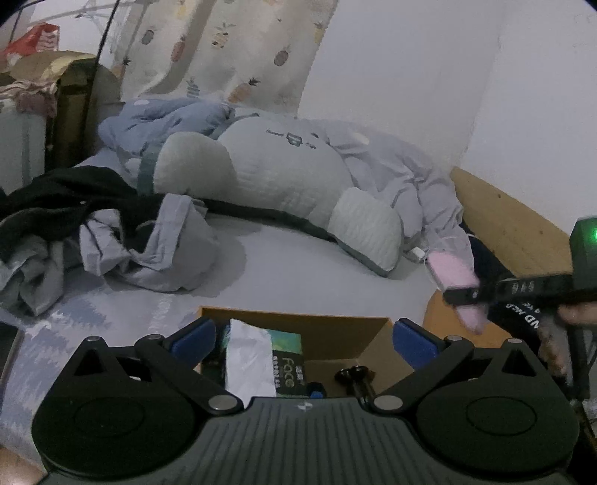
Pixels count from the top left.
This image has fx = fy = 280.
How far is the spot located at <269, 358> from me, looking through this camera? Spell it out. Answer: twenty-nine centimetres
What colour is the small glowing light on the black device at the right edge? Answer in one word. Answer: Green
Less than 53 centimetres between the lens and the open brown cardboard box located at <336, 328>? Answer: yes
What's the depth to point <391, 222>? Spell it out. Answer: seventy-five centimetres
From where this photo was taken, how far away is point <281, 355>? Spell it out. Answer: thirty centimetres
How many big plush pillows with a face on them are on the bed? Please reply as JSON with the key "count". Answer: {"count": 1}
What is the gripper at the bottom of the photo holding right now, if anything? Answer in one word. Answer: Nothing
